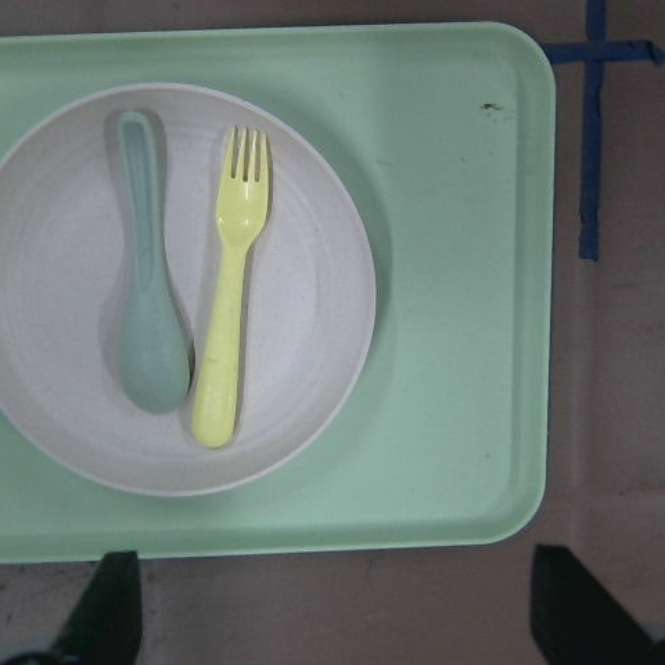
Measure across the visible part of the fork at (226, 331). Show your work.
Physical size ≈ 16.2 cm
Edges: (212, 447), (251, 129)
Size in pixels = √((251 - 212)² + (447 - 129)²) = 320 px
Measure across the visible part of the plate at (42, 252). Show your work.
Physical size ≈ 20.6 cm
Edges: (167, 83), (167, 495)
Size in pixels = 495 - 83 = 412 px
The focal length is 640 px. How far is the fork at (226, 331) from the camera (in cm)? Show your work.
Distance = focal length × physical size / size in pixels = 640 × 16.2 / 320 = 32.4 cm
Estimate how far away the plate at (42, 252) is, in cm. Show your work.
Distance = focal length × physical size / size in pixels = 640 × 20.6 / 412 = 32.0 cm
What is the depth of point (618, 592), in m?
0.366
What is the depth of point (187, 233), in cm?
32.7
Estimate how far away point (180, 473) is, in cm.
34.4
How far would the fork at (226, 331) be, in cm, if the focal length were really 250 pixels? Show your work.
Distance = focal length × physical size / size in pixels = 250 × 16.2 / 320 = 12.7 cm
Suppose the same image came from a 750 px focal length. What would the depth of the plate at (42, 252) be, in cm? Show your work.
Distance = focal length × physical size / size in pixels = 750 × 20.6 / 412 = 37.5 cm
